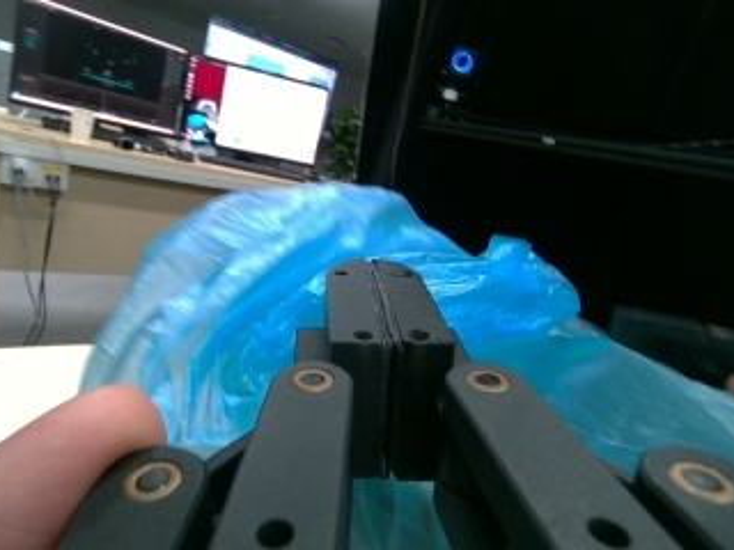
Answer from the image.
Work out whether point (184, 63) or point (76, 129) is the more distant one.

point (184, 63)

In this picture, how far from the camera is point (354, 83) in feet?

19.7 ft

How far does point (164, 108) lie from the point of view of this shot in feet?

6.4 ft

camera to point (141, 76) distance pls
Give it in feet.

6.1 ft

